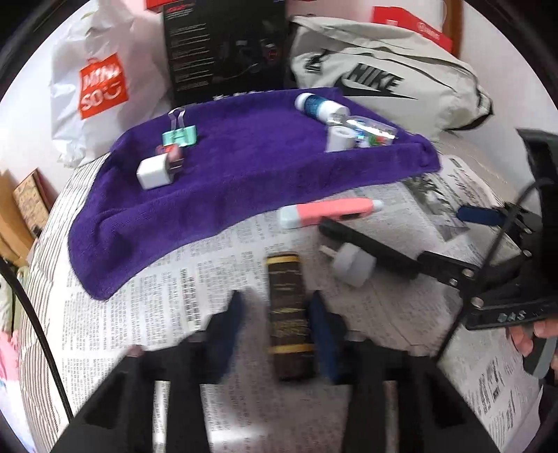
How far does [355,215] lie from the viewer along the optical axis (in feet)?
0.526

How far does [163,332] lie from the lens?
0.367 ft

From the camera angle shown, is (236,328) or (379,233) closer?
(236,328)

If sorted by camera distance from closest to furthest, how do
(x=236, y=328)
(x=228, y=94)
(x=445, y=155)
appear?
(x=236, y=328) < (x=445, y=155) < (x=228, y=94)

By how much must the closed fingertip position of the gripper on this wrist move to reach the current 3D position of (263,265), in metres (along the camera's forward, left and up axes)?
(0.011, 0.008, 0.019)

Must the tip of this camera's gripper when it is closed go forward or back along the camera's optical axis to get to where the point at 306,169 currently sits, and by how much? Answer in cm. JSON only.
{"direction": "forward", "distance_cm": 2.2}

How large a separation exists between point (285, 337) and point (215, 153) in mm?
199

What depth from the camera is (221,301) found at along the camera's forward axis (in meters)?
0.126

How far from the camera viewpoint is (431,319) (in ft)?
0.362

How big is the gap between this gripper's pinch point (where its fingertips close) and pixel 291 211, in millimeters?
63

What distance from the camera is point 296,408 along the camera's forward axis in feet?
0.279

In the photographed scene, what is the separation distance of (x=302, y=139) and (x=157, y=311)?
0.229m

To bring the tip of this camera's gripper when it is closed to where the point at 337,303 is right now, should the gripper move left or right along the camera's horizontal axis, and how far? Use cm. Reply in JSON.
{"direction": "right", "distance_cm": 3.8}

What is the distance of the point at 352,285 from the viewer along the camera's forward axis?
12.3cm

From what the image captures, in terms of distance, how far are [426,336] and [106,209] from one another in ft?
0.817

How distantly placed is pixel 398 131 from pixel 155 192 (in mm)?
284

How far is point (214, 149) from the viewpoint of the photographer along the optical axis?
0.221 meters

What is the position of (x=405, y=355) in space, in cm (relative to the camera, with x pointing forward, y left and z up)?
(6.6, -5.3, -4.6)

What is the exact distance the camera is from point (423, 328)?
0.108 meters

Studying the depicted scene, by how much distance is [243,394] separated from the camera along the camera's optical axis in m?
0.091

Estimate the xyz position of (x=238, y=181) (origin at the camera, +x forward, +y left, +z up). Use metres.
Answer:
(0.140, 0.025, 0.041)

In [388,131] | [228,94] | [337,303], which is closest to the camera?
[337,303]

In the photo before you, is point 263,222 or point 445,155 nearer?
point 263,222

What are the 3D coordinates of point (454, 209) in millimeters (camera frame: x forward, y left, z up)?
(177, -201, 37)

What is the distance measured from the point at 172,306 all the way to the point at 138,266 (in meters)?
0.045

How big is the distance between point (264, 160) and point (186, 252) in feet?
0.395
